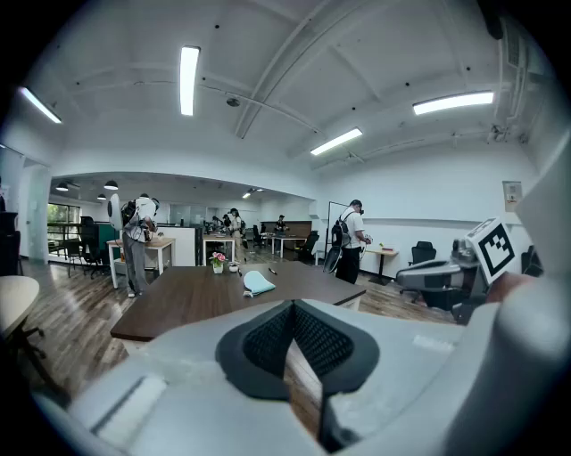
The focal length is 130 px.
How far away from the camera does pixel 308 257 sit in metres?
4.012

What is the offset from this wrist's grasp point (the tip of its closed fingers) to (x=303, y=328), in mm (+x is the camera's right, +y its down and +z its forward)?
(2, 18, -23)

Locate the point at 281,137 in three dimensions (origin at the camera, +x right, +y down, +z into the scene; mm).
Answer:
(-218, -2414, 3001)

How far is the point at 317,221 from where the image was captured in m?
4.306

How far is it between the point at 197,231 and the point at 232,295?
2.681 m

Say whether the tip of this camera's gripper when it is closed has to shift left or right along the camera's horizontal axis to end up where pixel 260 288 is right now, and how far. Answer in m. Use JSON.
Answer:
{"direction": "left", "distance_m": 0.164}

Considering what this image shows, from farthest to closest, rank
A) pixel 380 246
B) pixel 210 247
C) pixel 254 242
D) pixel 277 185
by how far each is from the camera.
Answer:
pixel 254 242
pixel 210 247
pixel 277 185
pixel 380 246

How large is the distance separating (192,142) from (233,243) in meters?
2.603

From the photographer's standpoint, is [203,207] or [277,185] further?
[203,207]

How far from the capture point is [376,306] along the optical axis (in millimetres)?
1668

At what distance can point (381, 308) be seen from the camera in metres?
1.609

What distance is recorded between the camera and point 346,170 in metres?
3.463

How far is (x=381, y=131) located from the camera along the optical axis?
2.057 meters

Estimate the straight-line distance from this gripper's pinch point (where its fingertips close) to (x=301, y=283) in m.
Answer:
0.768

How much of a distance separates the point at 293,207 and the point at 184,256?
13.148ft

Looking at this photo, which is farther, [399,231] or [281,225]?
[281,225]

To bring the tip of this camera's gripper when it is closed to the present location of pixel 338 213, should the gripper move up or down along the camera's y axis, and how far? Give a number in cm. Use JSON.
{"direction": "up", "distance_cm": 46.1}

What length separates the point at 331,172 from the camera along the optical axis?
3877mm

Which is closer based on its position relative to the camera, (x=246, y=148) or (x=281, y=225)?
(x=246, y=148)

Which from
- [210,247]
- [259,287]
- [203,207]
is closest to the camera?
[259,287]

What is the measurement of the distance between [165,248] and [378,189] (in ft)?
15.601

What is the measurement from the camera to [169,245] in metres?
2.198

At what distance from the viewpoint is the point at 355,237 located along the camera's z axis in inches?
63.89

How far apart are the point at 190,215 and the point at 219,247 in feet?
5.757

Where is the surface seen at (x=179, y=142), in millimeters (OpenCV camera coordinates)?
(-2451, -1995, 2163)

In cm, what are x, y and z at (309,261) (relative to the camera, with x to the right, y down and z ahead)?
(58.4, 89.7, 404.1)

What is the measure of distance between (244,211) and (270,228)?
1.333 m
